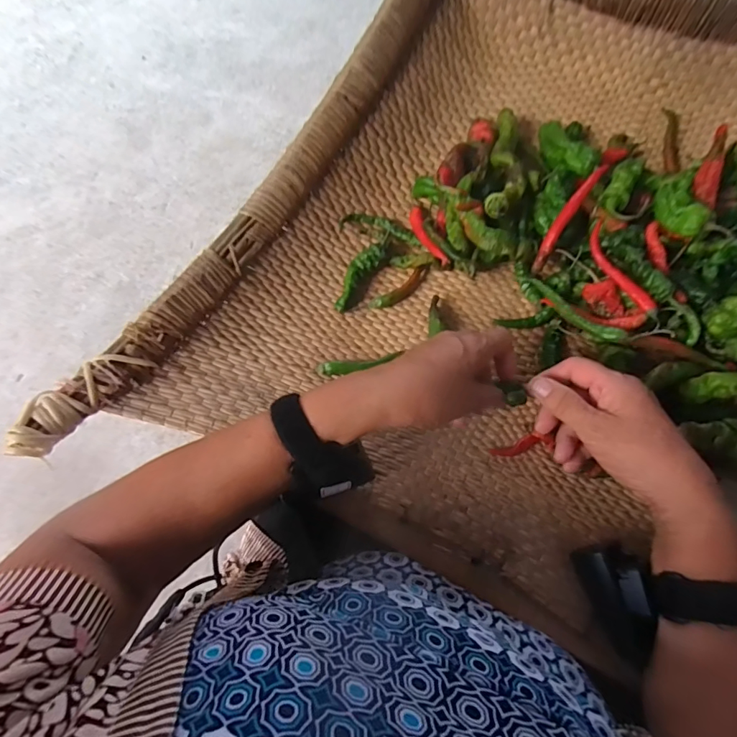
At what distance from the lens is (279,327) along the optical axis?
0.463m

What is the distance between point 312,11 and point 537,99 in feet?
4.842

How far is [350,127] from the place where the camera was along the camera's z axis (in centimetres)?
48.7

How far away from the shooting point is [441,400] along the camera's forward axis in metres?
0.306

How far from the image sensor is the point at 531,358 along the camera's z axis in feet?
1.466

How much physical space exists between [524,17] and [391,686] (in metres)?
0.650

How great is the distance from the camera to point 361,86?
1.577 ft

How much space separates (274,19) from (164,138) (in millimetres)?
688

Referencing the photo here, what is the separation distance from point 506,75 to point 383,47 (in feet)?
0.557

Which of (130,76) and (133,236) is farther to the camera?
(130,76)

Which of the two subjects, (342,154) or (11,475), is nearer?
(342,154)

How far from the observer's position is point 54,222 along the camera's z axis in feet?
3.992

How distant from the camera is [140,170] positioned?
128.0cm

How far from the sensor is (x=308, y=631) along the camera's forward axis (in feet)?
0.746

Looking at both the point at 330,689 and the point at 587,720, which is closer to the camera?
the point at 330,689

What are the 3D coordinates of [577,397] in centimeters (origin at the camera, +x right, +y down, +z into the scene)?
(15.2, 2.1, 33.5)

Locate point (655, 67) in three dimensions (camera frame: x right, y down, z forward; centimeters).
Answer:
(30.8, -32.3, 49.1)

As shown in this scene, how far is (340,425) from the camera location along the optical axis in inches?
11.40

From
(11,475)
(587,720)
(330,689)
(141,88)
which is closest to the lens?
(330,689)

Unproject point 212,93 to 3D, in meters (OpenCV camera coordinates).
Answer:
(-0.481, -0.853, 1.419)

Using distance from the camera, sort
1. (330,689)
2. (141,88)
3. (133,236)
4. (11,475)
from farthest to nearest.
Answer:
(141,88), (133,236), (11,475), (330,689)

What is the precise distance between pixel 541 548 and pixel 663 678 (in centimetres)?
10.4

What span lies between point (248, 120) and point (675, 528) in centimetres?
147.7
